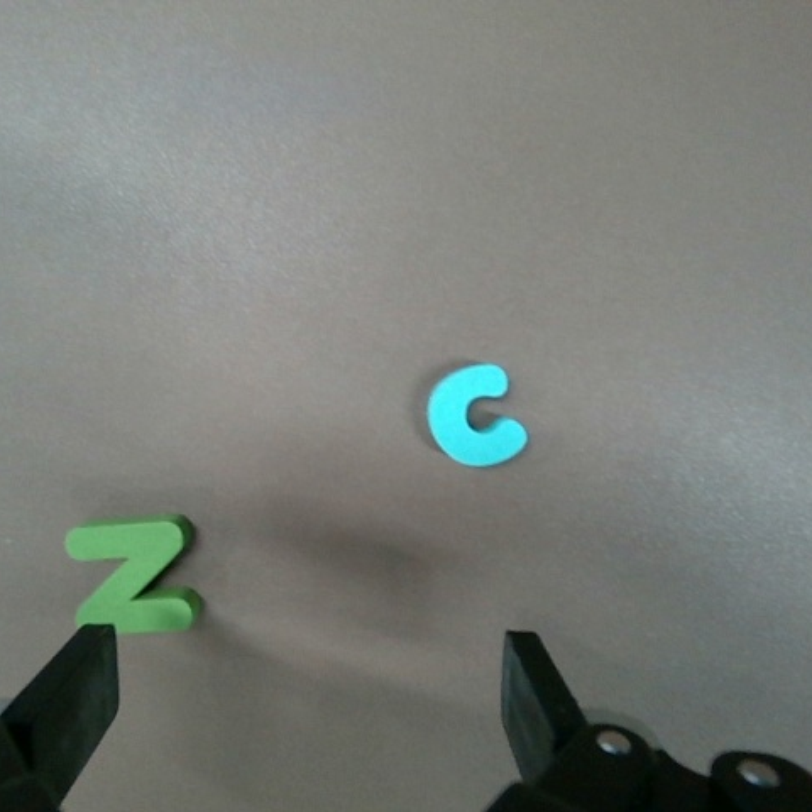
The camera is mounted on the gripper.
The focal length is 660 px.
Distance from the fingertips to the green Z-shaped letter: 5.1 cm.
